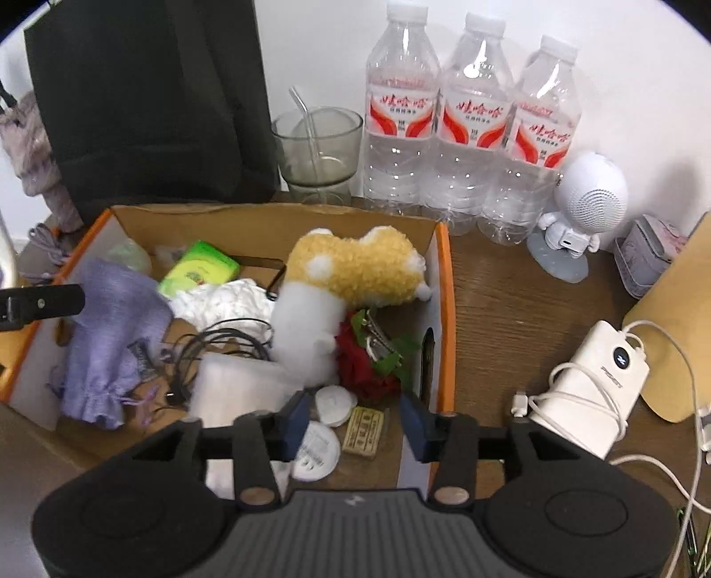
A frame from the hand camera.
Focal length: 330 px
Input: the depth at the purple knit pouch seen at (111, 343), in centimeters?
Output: 21.8 cm
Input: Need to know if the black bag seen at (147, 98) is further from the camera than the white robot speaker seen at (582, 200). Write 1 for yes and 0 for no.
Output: 0
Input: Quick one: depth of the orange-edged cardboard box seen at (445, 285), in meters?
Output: 0.204 m
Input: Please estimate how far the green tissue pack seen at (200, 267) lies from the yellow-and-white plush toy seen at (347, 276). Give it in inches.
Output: 5.3 in
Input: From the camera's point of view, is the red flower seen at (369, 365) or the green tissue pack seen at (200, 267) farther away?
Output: the green tissue pack
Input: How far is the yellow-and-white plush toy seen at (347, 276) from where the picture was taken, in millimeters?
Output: 227 mm
